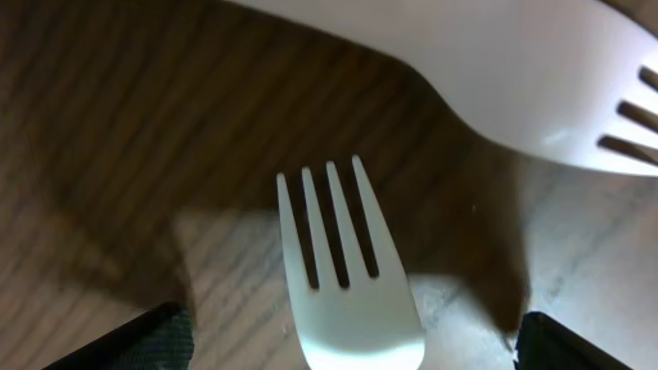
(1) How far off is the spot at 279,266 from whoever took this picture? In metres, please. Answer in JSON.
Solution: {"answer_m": 0.09}
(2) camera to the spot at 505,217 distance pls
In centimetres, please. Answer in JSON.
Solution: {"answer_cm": 9}
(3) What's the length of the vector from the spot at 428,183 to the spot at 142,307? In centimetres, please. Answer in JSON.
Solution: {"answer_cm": 7}
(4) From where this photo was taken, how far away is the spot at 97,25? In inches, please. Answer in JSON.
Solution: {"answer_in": 3}
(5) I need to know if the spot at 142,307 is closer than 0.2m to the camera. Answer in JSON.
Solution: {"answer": true}
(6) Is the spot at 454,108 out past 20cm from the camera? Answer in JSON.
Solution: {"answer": false}
